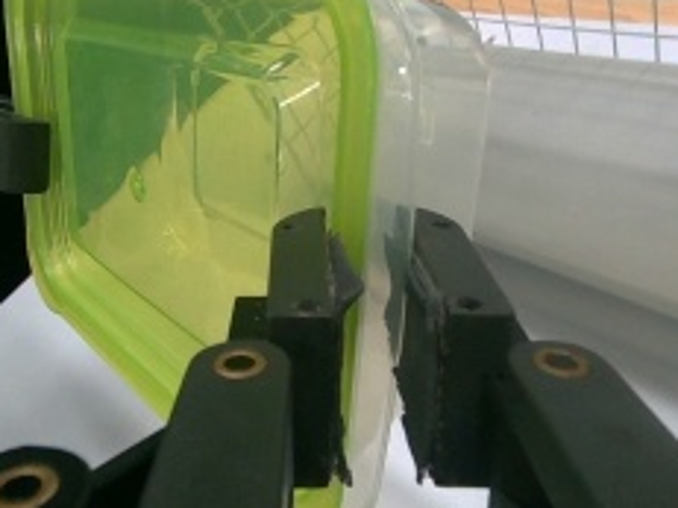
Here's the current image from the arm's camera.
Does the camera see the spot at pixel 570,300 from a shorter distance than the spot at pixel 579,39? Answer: Yes
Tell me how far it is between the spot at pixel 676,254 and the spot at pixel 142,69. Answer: 0.249 meters
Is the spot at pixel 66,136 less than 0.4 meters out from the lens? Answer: Yes
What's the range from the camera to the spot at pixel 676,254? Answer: 0.302 meters
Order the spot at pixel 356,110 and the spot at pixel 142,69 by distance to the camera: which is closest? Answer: The spot at pixel 356,110
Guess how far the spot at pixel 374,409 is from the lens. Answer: 0.114 meters
